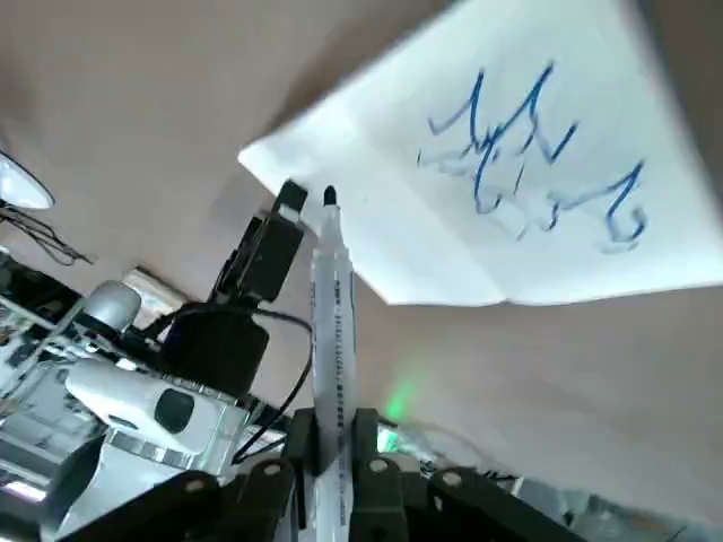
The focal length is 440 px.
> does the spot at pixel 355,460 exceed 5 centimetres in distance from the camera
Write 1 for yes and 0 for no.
1
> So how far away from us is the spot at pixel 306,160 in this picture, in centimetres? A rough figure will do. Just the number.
32
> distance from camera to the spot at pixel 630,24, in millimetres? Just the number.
170
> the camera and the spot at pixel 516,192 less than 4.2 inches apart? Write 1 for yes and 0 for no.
0
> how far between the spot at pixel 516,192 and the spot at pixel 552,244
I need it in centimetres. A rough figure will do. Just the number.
5
